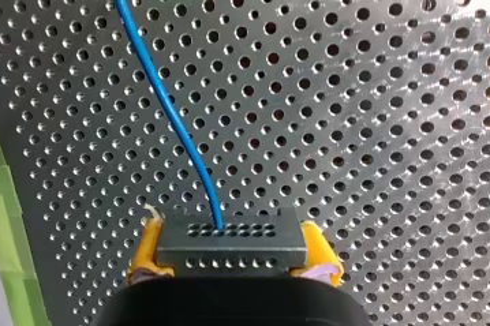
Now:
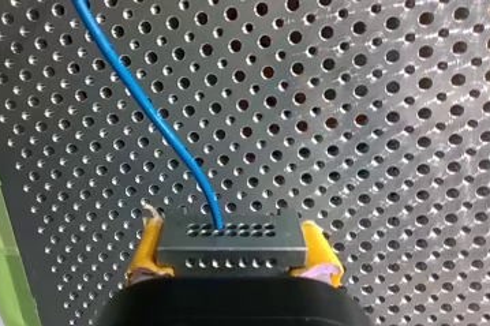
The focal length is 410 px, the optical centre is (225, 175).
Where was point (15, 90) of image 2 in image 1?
[32, 102]
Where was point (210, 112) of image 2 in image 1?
[220, 124]
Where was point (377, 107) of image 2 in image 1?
[381, 120]
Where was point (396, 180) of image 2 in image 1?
[400, 191]
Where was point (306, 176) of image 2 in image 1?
[312, 186]
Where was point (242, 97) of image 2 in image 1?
[250, 110]
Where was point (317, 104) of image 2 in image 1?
[323, 117]
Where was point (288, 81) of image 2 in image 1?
[295, 95]
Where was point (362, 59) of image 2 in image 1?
[366, 75]
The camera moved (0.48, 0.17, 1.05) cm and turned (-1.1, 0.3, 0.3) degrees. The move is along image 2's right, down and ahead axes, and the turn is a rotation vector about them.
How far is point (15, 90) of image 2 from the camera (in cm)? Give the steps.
In image 1: (32, 102)
Lens distortion: small
Corrected for the turn = (32, 102) rotated by (1.1, -0.3, -0.3) degrees = (28, 95)
Disparity in x = 28 - 15 = 13 px
Pixels from centre = 28 - 225 = -197 px
Depth = (focal length * move right - pixels from centre * move ahead) / disparity = (410 * 0.48 - (-197) * 1.05) / 13 = (196.8 - (-206.85)) / 13 = 403.65 / 13 = 31.0 cm
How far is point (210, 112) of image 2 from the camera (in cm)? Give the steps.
In image 1: (220, 124)
Lens distortion: small
Corrected for the turn = (220, 124) rotated by (1.1, -0.3, -0.3) degrees = (218, 116)
Disparity in x = 218 - 210 = 8 px, too small to triangulate
Depth: about 29.9 cm
